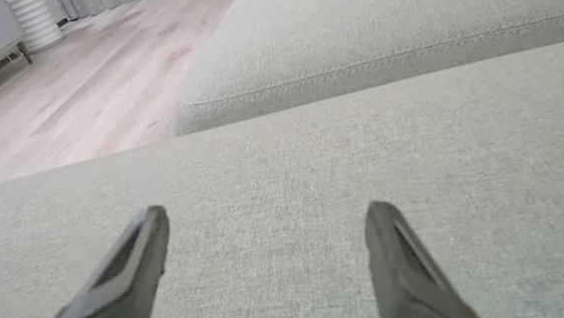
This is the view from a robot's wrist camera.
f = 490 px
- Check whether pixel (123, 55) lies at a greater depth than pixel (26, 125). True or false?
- true
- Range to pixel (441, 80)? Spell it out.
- thirty-four centimetres
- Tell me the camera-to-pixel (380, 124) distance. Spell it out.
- thirty centimetres
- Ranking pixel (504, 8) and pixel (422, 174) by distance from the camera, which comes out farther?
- pixel (504, 8)
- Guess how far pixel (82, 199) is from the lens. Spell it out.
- thirty-three centimetres
